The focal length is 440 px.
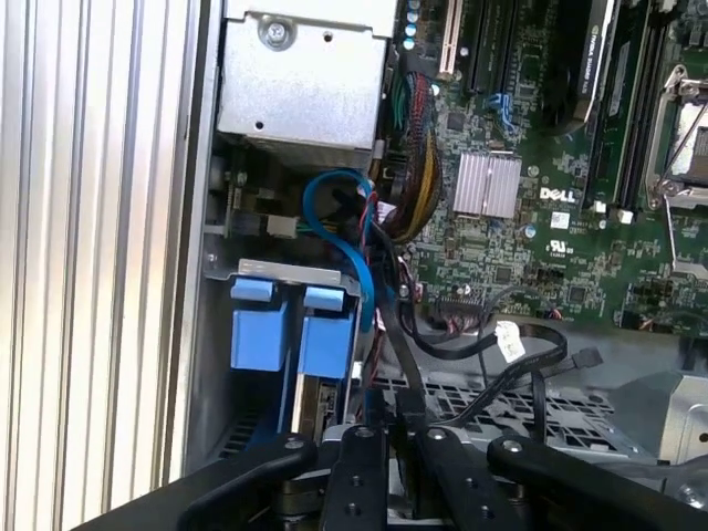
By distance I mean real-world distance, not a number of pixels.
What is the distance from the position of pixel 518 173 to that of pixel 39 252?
370 millimetres

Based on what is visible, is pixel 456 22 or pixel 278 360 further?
pixel 456 22

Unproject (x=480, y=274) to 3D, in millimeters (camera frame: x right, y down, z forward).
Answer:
(93, 3, 323)

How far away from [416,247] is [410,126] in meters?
0.103

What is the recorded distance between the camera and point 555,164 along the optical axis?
31.3cm

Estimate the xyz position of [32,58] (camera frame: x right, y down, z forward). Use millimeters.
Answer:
(-241, -159, 324)

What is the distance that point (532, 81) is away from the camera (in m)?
0.306

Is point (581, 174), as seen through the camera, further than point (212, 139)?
Yes

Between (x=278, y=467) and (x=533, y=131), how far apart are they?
0.966ft

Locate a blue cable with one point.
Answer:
[360,266]

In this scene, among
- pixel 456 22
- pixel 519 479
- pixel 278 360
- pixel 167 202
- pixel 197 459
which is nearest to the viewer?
pixel 519 479

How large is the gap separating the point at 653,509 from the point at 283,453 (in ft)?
0.248

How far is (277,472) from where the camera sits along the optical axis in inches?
3.89

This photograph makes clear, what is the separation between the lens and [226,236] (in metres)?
0.199

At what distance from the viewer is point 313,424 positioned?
200 mm

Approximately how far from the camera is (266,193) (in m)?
0.227

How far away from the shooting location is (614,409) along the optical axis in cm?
30.0

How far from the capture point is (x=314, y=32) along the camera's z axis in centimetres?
16.8
